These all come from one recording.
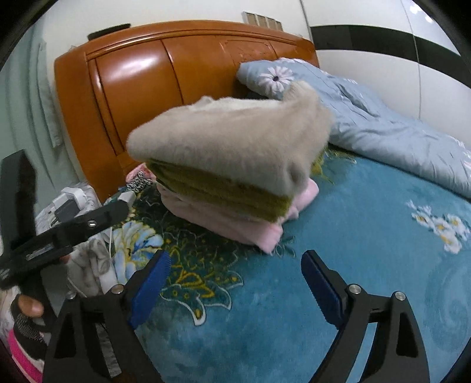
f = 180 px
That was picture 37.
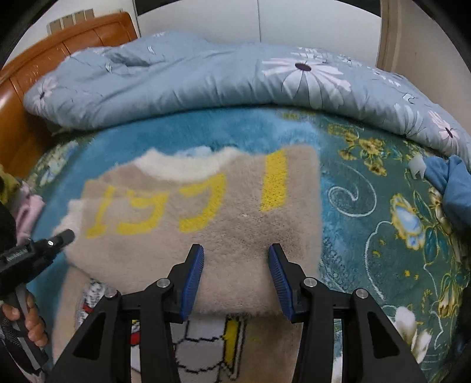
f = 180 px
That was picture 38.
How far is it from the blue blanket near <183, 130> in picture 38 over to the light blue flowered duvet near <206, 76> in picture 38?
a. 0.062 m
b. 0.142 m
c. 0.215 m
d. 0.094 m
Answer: b
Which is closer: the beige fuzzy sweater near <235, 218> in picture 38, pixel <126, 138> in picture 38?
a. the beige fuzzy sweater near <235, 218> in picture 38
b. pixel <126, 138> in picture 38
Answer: a
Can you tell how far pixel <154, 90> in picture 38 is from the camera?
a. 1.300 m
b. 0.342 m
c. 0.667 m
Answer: b
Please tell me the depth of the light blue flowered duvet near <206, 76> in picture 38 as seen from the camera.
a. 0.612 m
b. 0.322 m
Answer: b
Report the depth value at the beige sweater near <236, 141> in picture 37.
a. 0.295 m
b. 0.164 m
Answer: b
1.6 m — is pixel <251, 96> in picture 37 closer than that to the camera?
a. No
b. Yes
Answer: b
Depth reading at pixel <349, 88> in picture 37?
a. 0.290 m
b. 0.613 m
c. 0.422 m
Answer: b
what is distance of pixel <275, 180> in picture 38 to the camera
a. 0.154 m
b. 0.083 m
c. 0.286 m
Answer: a
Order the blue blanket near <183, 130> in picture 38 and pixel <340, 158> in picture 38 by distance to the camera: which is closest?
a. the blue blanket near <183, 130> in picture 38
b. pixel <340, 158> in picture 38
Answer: b
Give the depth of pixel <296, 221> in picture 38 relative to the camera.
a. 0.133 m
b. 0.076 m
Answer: a
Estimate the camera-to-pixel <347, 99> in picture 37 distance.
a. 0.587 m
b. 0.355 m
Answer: a
